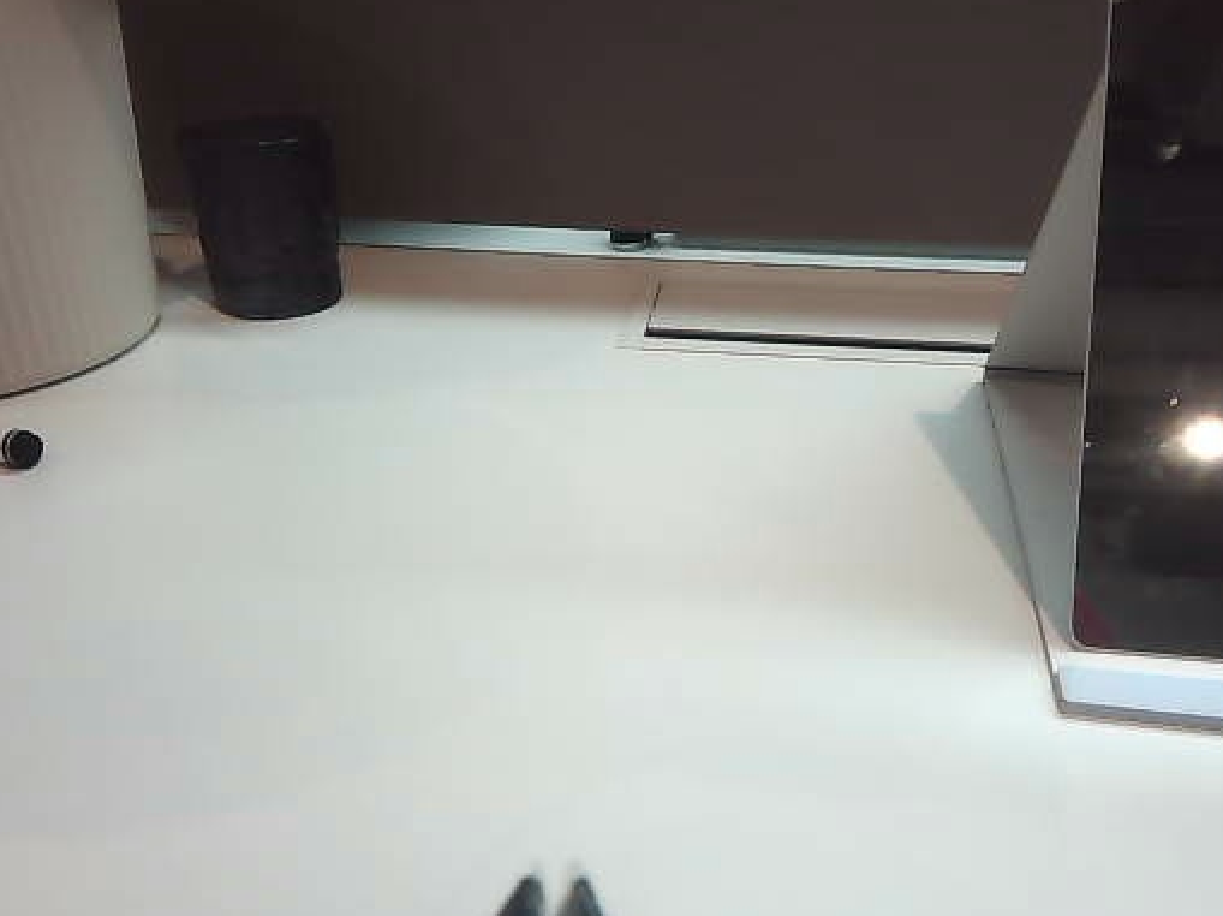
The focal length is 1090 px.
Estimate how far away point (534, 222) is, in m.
0.726
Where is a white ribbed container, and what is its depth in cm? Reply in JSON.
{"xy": [15, 258], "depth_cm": 51.2}
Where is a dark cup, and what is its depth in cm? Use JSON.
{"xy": [263, 171], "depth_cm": 59.8}
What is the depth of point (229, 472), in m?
0.478
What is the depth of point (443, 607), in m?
0.392
